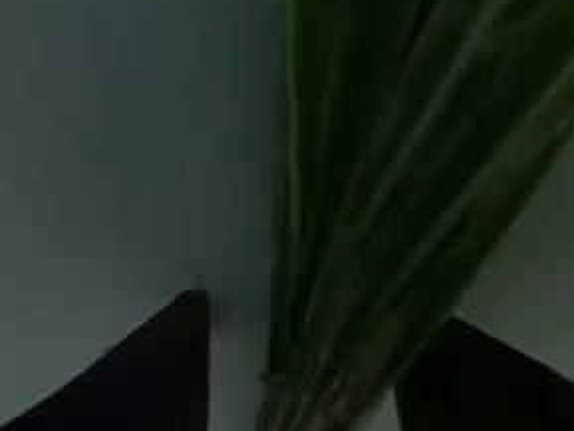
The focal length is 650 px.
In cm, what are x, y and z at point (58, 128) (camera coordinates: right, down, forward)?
(-3.7, -1.4, 10.2)

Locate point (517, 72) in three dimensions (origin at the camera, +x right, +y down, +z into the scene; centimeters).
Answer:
(3.0, -1.9, 8.6)

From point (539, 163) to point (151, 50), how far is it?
0.193 feet

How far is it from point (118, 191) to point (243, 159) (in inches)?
0.86

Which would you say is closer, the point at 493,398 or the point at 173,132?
the point at 493,398

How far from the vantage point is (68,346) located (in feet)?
0.396

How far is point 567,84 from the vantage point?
0.087 m

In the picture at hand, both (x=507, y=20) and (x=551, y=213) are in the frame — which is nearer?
(x=507, y=20)

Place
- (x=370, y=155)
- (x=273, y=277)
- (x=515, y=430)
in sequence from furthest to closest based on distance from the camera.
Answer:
(x=273, y=277) > (x=370, y=155) > (x=515, y=430)

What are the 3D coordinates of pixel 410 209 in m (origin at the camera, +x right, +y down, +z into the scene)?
(0.017, -0.001, 0.091)

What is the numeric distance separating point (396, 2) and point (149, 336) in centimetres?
5.4

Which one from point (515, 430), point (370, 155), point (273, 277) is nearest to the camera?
point (515, 430)

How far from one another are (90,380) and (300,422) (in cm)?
4.7

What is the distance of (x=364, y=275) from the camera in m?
0.095

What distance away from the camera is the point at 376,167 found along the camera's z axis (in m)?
0.089

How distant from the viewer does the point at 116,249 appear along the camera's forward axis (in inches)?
4.39

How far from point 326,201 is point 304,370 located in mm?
28

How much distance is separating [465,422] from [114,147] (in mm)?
66

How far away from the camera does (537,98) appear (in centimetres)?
8.7

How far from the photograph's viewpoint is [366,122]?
0.291 feet

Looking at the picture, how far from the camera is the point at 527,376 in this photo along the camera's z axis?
0.077 metres

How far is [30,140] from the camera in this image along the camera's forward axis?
0.339 ft
